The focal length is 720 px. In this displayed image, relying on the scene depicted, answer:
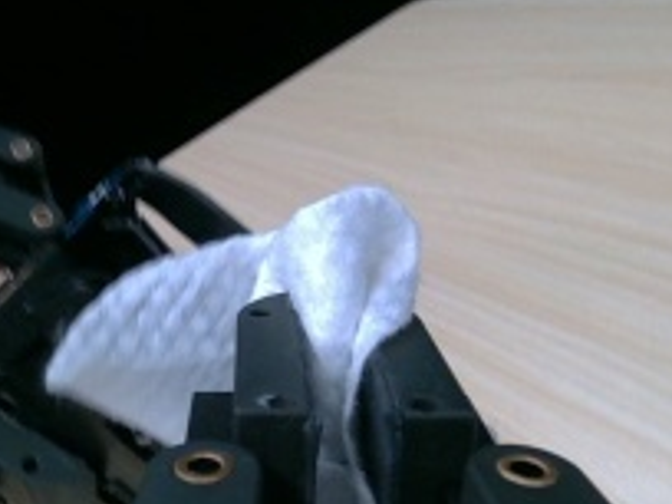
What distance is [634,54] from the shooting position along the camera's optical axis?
0.42 m

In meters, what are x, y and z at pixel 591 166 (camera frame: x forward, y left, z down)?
(0.346, -0.115, -0.038)

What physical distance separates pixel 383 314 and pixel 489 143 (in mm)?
316

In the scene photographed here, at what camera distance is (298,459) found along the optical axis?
7.3 cm

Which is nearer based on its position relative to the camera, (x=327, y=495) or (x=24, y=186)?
(x=327, y=495)

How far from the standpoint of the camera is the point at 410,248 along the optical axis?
4.26 inches

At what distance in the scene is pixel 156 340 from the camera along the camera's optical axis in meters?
0.11

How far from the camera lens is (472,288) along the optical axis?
0.30 meters

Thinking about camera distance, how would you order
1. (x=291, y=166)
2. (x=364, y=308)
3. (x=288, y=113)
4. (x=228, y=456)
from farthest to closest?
1. (x=288, y=113)
2. (x=291, y=166)
3. (x=364, y=308)
4. (x=228, y=456)

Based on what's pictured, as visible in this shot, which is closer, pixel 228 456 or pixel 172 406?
pixel 228 456

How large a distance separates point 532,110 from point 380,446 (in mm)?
358

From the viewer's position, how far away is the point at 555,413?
0.23 metres

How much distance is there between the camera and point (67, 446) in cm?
14.2

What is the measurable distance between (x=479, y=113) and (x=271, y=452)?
37.9 cm

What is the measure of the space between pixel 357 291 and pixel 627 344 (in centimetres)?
18.1

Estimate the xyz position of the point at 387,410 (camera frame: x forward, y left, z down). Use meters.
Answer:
(0.079, -0.005, 0.017)

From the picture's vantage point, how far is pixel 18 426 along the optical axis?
0.432 feet

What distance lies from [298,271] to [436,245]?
9.22 inches

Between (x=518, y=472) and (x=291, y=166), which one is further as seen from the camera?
(x=291, y=166)

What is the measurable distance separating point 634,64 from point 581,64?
0.100 feet

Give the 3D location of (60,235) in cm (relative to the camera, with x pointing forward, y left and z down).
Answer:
(16.1, 6.4, -0.4)

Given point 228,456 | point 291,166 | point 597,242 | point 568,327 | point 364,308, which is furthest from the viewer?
point 291,166

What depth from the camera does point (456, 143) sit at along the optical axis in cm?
40.8
